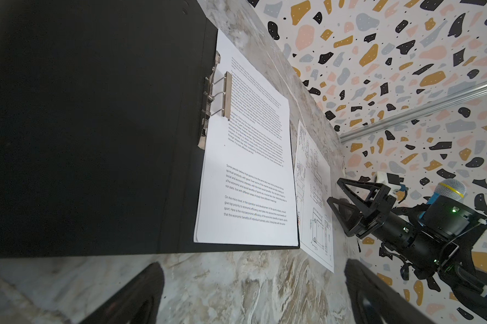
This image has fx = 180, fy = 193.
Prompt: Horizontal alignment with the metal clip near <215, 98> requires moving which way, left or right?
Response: left

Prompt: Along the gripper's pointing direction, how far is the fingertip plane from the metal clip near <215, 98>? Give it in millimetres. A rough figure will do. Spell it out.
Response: one hundred ninety-seven millimetres

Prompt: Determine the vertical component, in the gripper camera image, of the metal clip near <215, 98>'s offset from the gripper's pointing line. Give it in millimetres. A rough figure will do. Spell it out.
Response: up: fifty-seven millimetres

